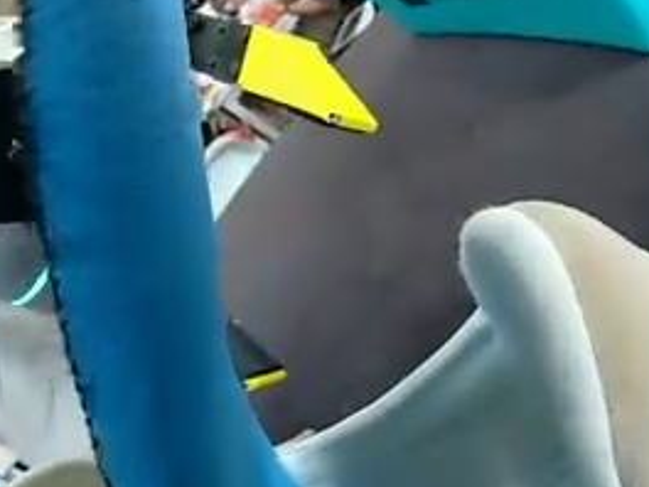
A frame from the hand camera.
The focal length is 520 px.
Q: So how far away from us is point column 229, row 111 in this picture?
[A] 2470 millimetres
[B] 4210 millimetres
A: [A]
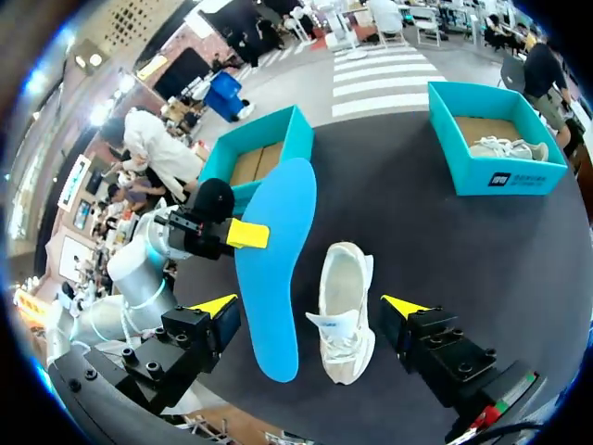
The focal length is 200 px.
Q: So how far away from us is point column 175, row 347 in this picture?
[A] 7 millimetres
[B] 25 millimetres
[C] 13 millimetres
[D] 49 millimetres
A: [D]
